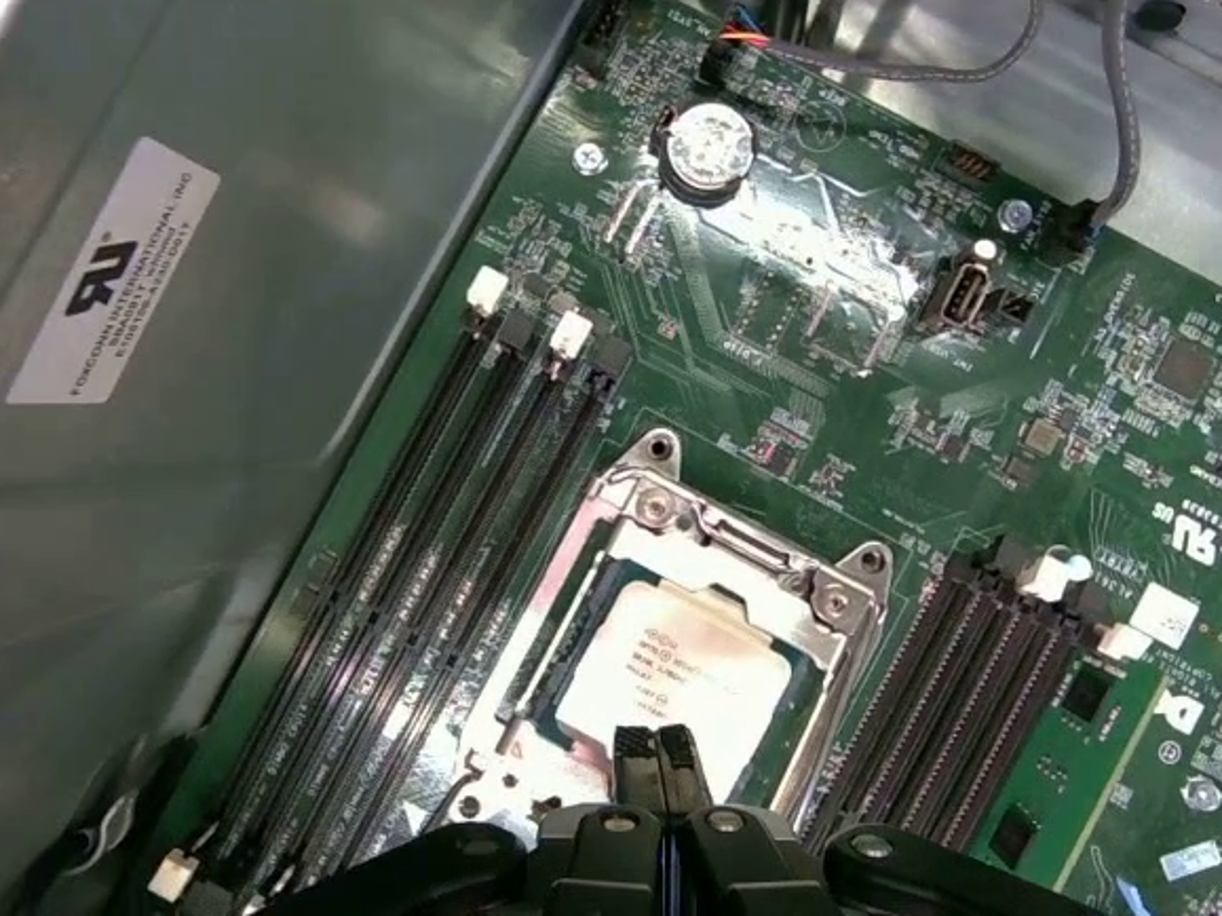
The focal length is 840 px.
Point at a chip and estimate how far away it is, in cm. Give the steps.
Location: (1185, 366)
Opposite edges: (1173, 391), (1197, 344)
Span in pixels = sqrt((1197 - 1173)^2 + (391 - 344)^2) = 53 px
Real span: about 1.2 cm
Distance = focal length * real span / span in pixels = 840 * 1.2 / 53 = 19.0 cm
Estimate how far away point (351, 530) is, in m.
0.20
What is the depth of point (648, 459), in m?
0.20
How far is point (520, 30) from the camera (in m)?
0.17
